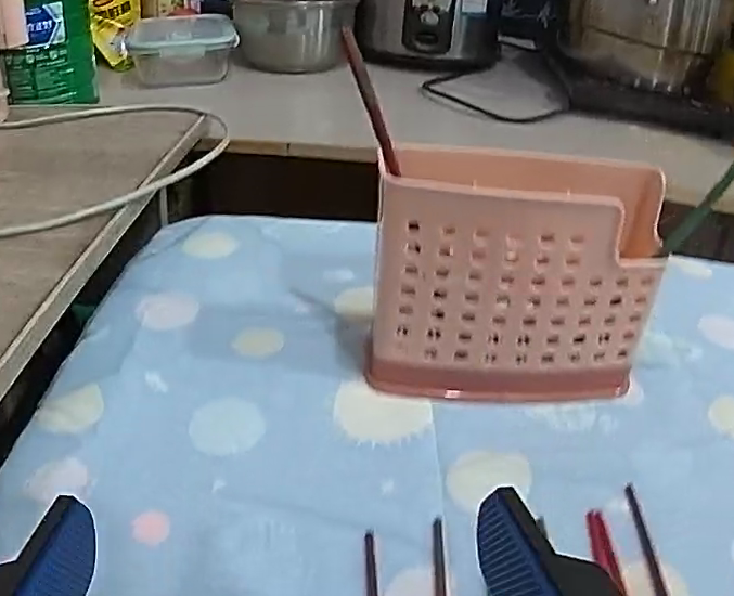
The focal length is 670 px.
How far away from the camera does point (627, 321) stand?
409mm

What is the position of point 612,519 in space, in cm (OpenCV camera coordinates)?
(14.3, 12.4, 34.9)

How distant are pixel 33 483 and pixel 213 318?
0.617ft

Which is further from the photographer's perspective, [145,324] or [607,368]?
[145,324]

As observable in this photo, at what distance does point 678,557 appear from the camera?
0.33m

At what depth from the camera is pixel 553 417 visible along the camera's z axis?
41.8 centimetres

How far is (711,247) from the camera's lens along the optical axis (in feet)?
2.78

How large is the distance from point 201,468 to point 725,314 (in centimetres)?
45.8

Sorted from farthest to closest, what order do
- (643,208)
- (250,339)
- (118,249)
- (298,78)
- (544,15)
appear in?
(544,15) > (298,78) > (118,249) > (250,339) > (643,208)

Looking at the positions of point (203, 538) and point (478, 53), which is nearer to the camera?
point (203, 538)

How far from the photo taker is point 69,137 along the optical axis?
614 millimetres

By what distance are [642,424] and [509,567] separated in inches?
14.06

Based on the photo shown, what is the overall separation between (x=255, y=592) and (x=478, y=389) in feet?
0.65

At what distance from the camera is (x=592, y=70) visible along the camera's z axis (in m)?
0.88

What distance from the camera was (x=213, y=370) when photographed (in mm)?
433

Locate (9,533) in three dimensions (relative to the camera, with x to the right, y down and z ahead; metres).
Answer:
(-0.190, 0.128, 0.306)

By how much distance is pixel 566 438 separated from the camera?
1.321 feet
